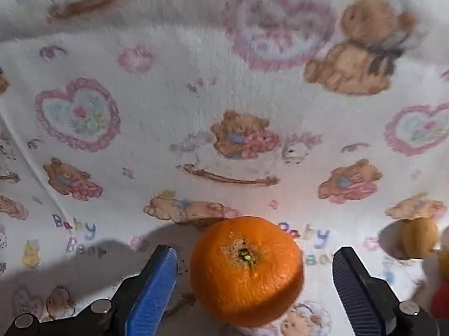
Measured from the camera, the closer of the pebbly tangerine at column 247, row 271 and the soft cloth at column 207, row 75 is the soft cloth.
The true width of the pebbly tangerine at column 247, row 271 is 5 centimeters.
